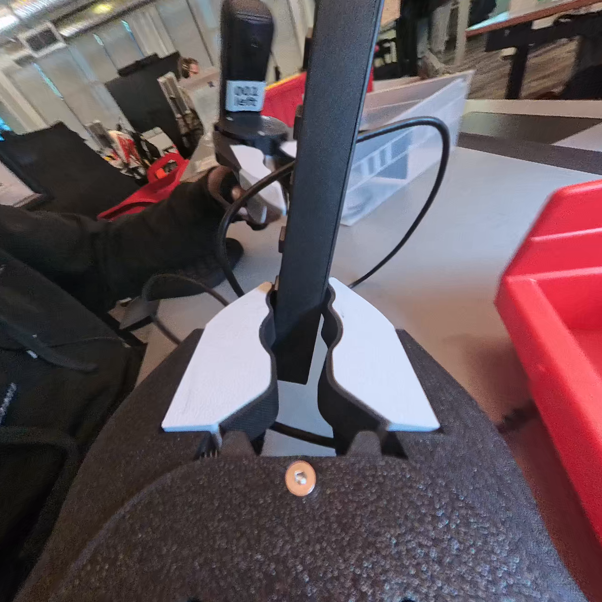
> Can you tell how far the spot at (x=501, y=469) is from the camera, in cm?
Around 5.4 cm.
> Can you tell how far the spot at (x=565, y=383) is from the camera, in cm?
Around 11.2 cm.
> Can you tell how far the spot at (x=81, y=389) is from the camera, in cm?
Around 24.8 cm.
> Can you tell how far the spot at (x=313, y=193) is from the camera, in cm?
Around 9.6 cm.
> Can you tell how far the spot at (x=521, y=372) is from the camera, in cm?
Around 16.7 cm.
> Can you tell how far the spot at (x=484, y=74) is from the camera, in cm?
Around 350.9 cm.
